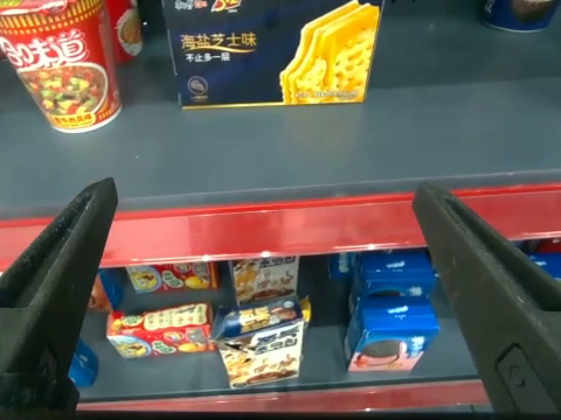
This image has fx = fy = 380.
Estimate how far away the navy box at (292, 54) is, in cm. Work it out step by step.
True span ≈ 16.0 cm
Edge pixels: (171, 54), (374, 54)
Apparent span = 374 − 171 = 203 px
Distance from the camera = focal length × true span ÷ apparent span = 380 × 16.0 ÷ 203 = 30.0 cm
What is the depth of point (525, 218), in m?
0.266
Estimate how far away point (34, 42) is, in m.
0.255
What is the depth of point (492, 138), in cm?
29.2
